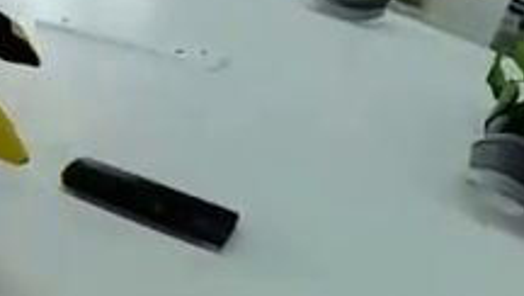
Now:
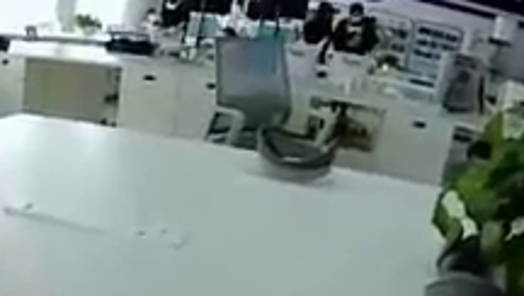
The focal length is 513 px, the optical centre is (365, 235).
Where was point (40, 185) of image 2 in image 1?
[78, 0]
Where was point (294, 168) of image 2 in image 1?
[347, 7]
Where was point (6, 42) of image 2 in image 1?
out of view
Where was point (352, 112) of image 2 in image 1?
out of view
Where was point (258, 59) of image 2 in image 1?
out of view
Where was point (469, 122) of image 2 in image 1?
out of view
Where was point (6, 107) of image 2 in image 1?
out of view
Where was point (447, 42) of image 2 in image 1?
out of view
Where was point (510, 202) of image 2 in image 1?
out of view
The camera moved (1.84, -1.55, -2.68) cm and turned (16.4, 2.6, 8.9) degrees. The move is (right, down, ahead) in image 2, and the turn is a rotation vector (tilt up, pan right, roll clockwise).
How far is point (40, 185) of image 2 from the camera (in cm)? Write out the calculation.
In image 1: (78, 0)
Lens distortion: too large to triangulate
Estimated depth ≈ 74.0 cm
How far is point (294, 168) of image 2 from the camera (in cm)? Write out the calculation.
In image 1: (347, 7)
Lens distortion: too large to triangulate
Estimated depth ≈ 104.5 cm
